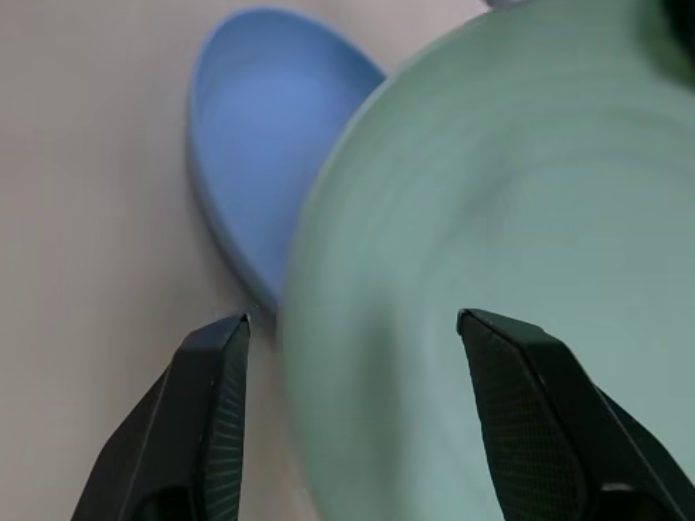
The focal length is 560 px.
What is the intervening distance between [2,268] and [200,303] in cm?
6.7

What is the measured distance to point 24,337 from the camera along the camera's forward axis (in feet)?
0.498

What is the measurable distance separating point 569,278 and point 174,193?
0.139 metres

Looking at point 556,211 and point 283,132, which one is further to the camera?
point 283,132

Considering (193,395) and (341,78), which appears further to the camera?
(341,78)

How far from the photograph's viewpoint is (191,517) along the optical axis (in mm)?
60

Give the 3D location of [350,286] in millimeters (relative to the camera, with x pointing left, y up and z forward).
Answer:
(-1, -6, 135)

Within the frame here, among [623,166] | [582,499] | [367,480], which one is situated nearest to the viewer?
[582,499]

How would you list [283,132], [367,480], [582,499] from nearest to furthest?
[582,499] → [367,480] → [283,132]

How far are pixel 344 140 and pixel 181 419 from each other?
85mm

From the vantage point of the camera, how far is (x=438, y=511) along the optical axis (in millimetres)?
132

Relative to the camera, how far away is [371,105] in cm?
13.5

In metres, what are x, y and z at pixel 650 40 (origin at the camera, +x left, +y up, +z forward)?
(-0.080, 0.058, 0.157)

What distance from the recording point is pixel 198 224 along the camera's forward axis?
0.212 metres

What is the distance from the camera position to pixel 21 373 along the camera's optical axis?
14.8 centimetres

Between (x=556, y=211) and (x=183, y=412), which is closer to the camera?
(x=183, y=412)

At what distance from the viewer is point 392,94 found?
0.449 ft

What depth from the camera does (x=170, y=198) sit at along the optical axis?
20.7 cm

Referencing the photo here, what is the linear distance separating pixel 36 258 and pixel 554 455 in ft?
0.505

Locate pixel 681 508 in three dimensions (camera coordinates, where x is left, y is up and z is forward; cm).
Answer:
(-3.7, -2.7, 6.3)

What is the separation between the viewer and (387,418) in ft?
0.439

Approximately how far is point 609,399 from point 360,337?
0.226 ft

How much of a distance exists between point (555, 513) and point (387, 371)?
6.9 centimetres
